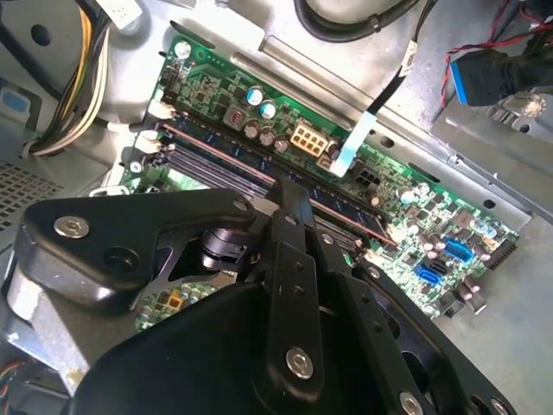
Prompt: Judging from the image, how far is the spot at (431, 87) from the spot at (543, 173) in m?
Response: About 0.10m

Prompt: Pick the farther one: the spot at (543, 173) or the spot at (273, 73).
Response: The spot at (273, 73)

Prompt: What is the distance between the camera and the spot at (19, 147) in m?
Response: About 0.18m

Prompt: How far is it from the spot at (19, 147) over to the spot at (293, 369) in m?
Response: About 0.20m

